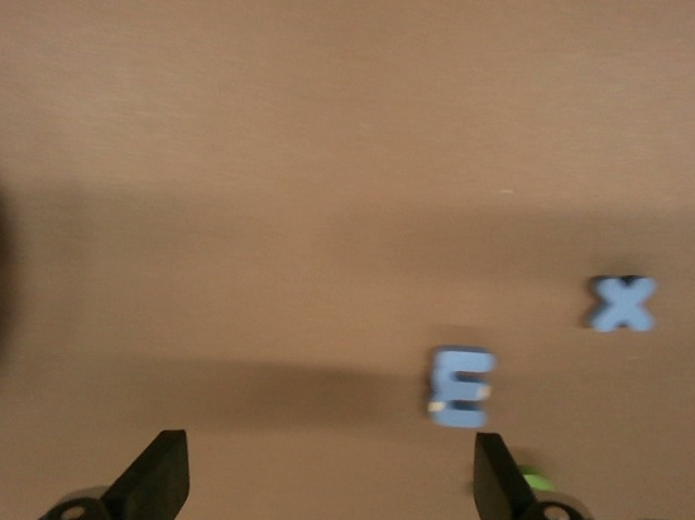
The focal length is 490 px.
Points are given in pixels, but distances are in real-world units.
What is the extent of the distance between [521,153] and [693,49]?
0.078m

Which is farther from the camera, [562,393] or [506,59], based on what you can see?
[562,393]

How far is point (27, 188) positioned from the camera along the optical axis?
0.689 ft

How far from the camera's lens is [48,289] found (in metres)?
0.217

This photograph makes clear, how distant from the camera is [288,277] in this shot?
0.704 feet

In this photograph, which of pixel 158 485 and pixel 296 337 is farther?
pixel 296 337

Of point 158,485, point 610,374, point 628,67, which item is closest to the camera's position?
point 158,485

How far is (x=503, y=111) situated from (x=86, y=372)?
0.216 meters

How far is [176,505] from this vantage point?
14.1 centimetres

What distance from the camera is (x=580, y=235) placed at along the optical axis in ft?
0.685

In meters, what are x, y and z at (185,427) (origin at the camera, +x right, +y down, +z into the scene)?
(-0.076, 0.078, 0.228)

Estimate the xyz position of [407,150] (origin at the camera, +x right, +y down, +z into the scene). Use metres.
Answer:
(0.025, -0.045, 0.204)

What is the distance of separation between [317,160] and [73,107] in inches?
4.01

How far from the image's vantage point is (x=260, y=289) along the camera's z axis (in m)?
0.216

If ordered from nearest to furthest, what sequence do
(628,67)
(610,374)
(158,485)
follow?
(158,485) → (628,67) → (610,374)

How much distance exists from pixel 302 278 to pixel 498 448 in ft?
0.364

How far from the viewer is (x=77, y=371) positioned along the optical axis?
0.224 m

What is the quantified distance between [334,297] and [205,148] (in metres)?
0.083

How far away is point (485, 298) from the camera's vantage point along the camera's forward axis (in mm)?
215

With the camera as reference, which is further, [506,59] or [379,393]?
[379,393]

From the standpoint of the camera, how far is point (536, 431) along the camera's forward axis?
22.5 cm

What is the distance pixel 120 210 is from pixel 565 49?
19.5 cm

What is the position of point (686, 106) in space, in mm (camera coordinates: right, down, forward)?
(140, -63, 198)
